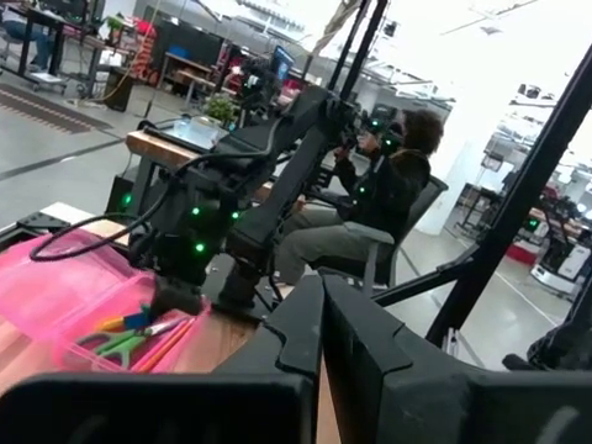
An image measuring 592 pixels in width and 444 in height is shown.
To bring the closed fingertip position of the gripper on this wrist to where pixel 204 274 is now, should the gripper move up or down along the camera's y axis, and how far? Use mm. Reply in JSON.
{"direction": "down", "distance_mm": 53}

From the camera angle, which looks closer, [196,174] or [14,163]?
[196,174]

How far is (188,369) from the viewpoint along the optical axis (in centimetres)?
52.1

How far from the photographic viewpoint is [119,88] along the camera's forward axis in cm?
526.9

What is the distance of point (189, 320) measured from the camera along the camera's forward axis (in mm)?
587

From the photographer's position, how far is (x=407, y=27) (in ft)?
15.831

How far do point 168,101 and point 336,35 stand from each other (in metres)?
2.374

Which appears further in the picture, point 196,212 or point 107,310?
point 107,310

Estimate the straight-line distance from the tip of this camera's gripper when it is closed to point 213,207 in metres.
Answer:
0.406

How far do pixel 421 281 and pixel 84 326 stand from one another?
0.513m

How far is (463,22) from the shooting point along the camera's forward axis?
4.690 metres

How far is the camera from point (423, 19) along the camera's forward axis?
187.83 inches

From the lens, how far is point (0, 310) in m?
0.465

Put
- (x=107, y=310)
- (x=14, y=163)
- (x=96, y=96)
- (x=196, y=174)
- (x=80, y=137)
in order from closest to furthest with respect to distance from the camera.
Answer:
(x=196, y=174) → (x=107, y=310) → (x=14, y=163) → (x=80, y=137) → (x=96, y=96)

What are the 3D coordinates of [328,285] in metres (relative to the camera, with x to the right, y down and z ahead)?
(0.008, 0.015, 0.095)

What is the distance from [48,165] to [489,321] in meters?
3.979

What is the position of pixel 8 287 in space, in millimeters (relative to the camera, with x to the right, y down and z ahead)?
(-372, 85, 506)

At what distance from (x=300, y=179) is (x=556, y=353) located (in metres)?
0.582

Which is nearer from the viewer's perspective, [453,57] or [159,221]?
[159,221]

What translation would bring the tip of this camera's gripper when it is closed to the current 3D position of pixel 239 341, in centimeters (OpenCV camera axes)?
(-9.7, 16.6, 51.2)

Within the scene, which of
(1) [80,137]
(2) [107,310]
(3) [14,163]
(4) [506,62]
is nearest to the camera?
(2) [107,310]

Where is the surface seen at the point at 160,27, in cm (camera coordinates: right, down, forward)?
(-172.7, -248.1, 506.5)

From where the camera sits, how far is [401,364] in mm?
60

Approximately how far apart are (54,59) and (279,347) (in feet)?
20.521

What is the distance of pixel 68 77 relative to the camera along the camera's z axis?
5.301 meters

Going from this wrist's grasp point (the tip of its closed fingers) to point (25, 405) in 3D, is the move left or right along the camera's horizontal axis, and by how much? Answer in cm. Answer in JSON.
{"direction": "left", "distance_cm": 3.2}

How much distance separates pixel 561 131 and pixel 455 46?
488.8 centimetres
